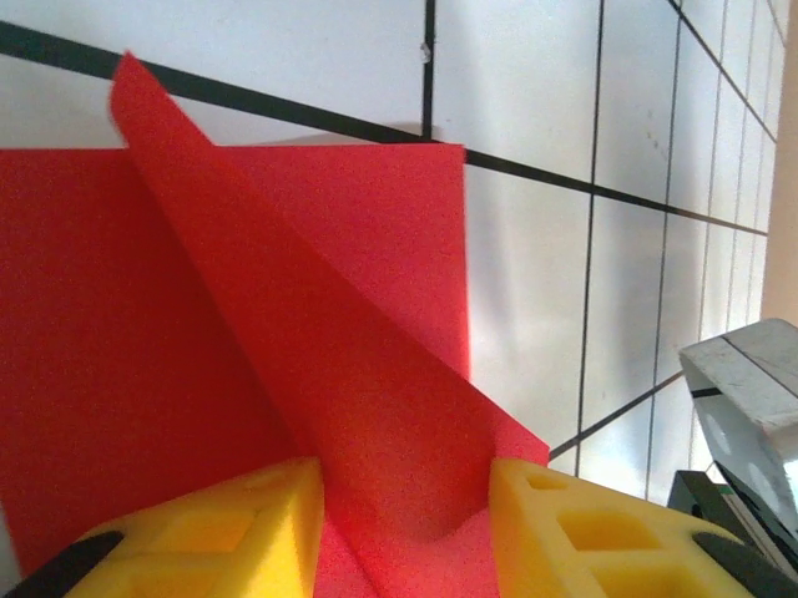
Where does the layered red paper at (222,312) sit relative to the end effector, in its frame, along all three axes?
3.0 centimeters left, 3.5 centimeters up, 0.3 centimeters forward
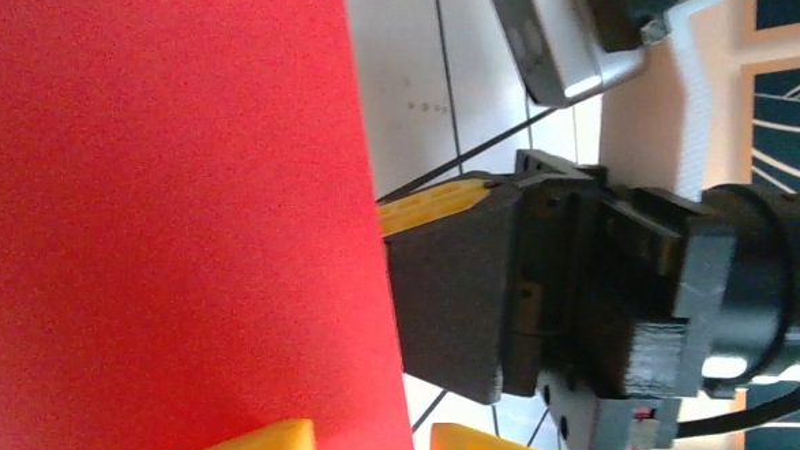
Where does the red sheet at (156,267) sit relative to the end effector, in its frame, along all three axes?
3.1 centimeters left, 3.6 centimeters up, 0.1 centimeters back
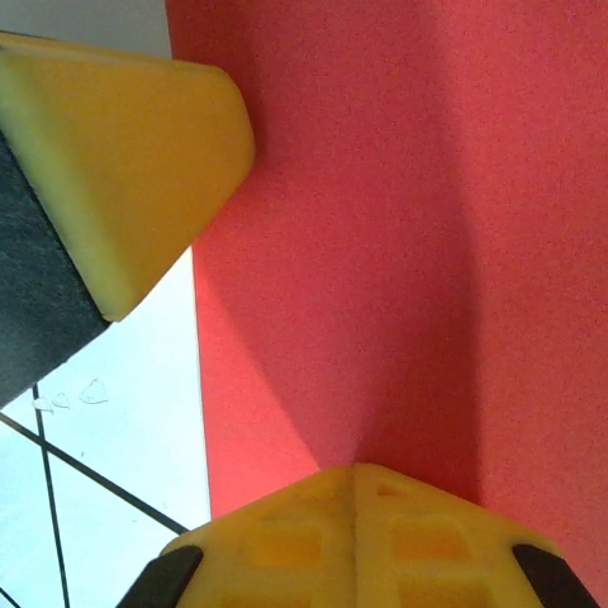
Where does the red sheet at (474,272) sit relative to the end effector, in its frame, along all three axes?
1.7 centimeters right, 4.4 centimeters up, 0.0 centimeters back
